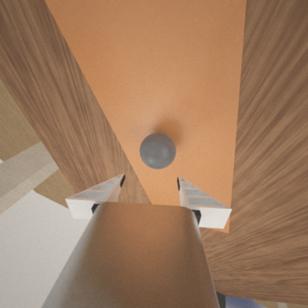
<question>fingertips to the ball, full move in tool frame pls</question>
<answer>0.8 centimeters to the right, then 2.5 centimeters up, then 2.4 centimeters forward.</answer>
